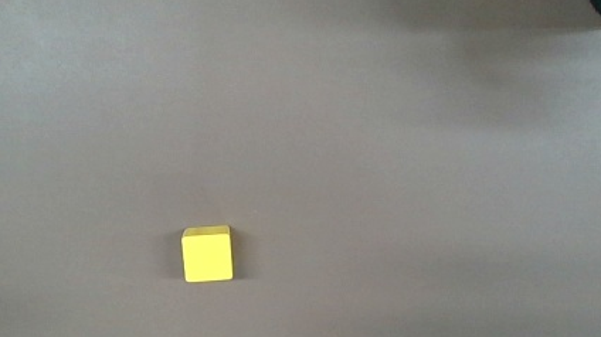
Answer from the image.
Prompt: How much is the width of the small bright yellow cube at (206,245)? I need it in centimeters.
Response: Roughly 4.9 cm.

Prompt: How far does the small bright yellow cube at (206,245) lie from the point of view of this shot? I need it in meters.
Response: 0.558 m.

